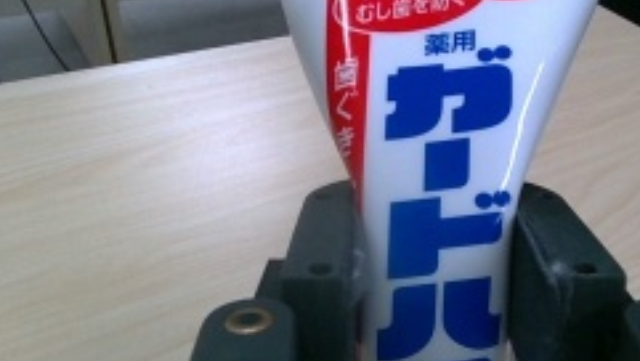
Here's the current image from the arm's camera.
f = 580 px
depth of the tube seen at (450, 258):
88 millimeters
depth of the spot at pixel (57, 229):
282 millimeters
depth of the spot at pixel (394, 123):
85 millimeters
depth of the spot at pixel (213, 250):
276 millimeters
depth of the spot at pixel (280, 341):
67 millimeters
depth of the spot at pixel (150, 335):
240 millimeters
